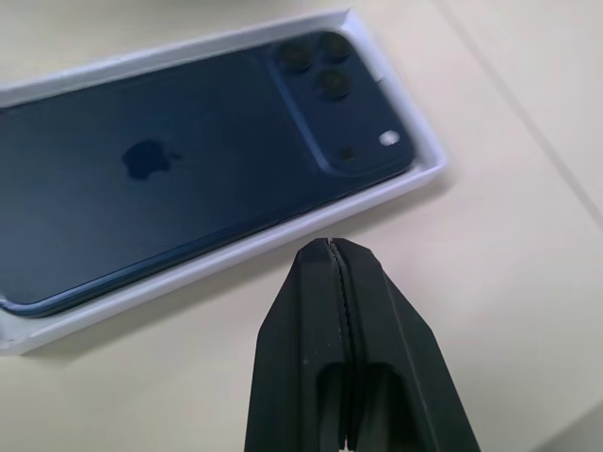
Looking at the spot at (342, 377) and the white box near (394, 187), what sits nearer the lens is the spot at (342, 377).
The spot at (373, 82) and the white box near (394, 187) sit about 55 millimetres from each other.
The vector from the spot at (358, 58) to the spot at (342, 377) has a length of 165 millimetres.
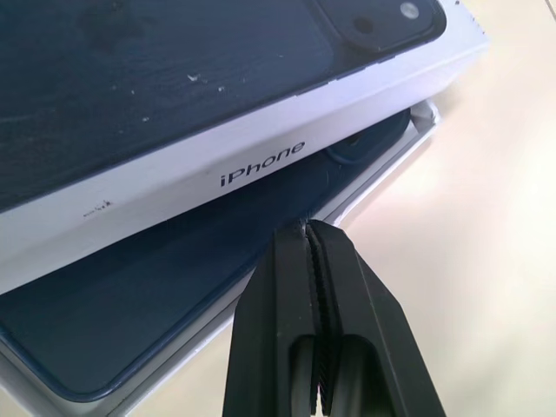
The spot at (334, 48) and the phone near (173, 287) sit about 86 millimetres from each other.
The vector from the spot at (142, 93) to the spot at (366, 52) has a length of 64 millimetres.
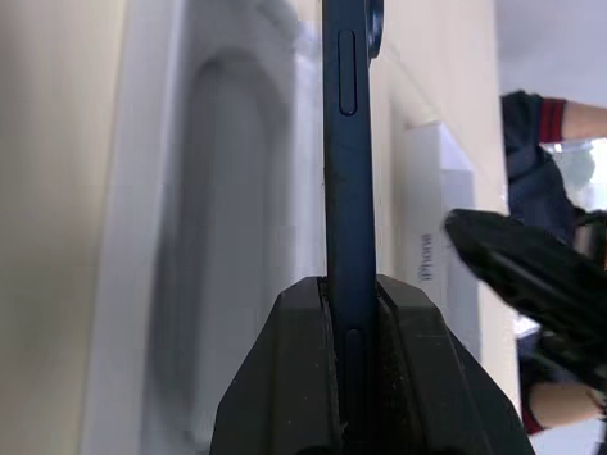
The spot at (353, 359) and the spot at (389, 95) sit about 302 millimetres from each other.
The vector from the spot at (128, 32) to the spot at (495, 268) has a length of 151 millimetres.
